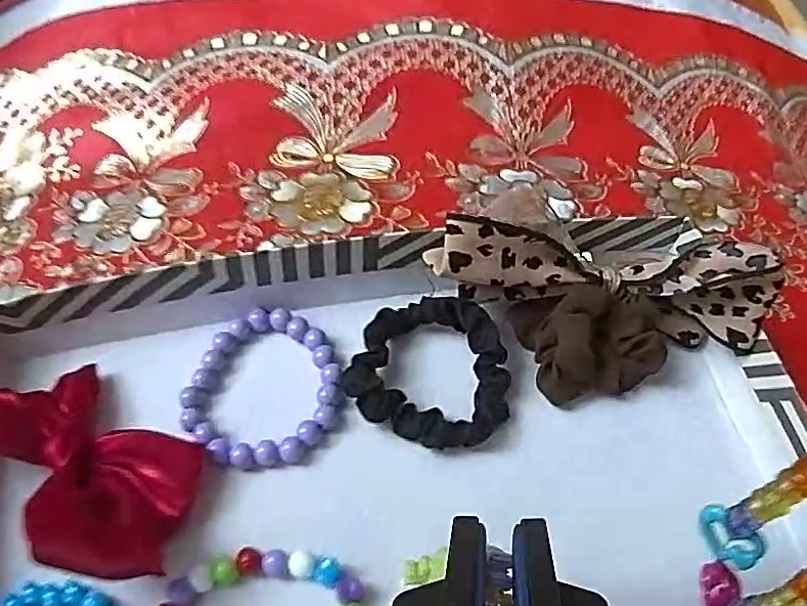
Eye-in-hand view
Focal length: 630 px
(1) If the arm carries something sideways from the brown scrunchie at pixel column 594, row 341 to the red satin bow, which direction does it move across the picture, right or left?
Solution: Left.
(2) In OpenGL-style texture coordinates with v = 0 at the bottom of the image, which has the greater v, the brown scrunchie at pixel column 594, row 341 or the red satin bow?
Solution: The brown scrunchie.
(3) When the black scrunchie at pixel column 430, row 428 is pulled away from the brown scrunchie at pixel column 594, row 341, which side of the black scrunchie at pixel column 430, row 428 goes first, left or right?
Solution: Left.
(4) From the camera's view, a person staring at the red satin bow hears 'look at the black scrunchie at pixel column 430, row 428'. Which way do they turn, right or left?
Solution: Right.
